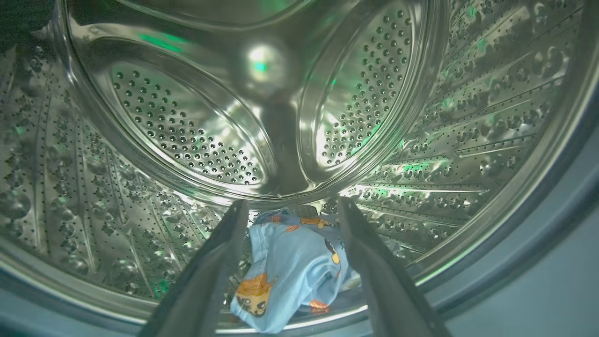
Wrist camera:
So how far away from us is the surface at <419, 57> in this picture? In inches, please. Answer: about 11.1 inches
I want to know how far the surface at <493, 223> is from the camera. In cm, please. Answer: about 14.4 centimetres
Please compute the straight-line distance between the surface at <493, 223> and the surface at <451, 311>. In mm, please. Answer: about 62 millimetres
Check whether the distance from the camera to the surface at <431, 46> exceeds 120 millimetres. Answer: yes
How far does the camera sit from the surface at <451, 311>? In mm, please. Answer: about 139 millimetres
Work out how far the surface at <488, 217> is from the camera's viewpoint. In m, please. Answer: about 0.150 metres
